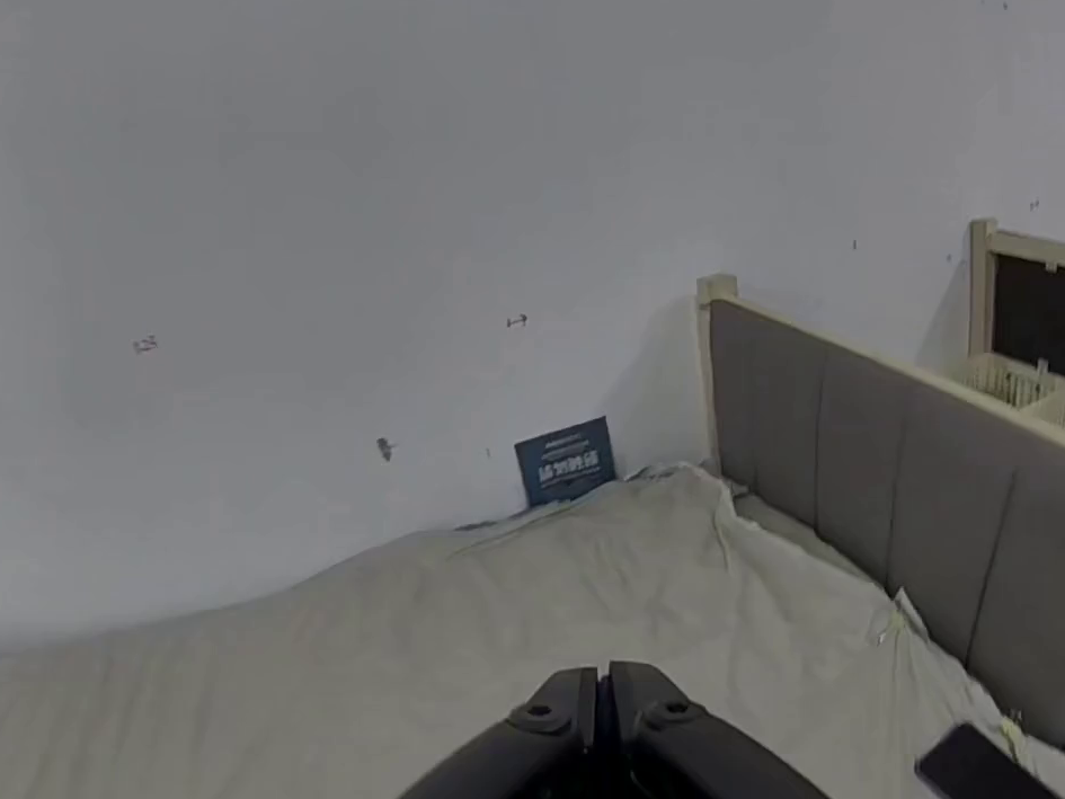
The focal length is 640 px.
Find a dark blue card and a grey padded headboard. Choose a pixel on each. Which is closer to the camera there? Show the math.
Dark blue card: at (566, 462), depth ≈ 117.4 cm
Grey padded headboard: at (1047, 612), depth ≈ 49.5 cm
Compare the depths: 49.5 < 117.4
Closer to the camera: grey padded headboard
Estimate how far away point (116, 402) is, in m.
0.835
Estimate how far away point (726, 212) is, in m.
1.145
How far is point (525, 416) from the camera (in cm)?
111.9
